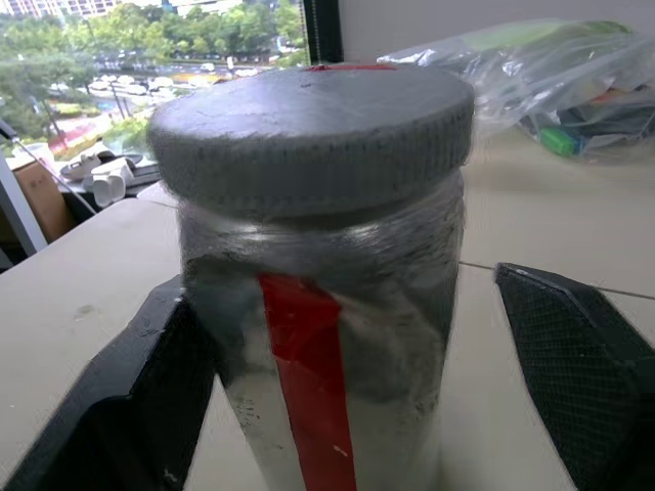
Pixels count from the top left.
Estimate how far from the lens the spot at [551, 88] is.
13.6 inches
Estimate the real-world distance between the spot at [74, 393] and the spot at [580, 67].
16.6 inches
Out of the spot at [580, 67] and the spot at [156, 380], which one is the farther away?
The spot at [580, 67]
How far from the camera would you say the spot at [62, 332] is?
8.0 inches
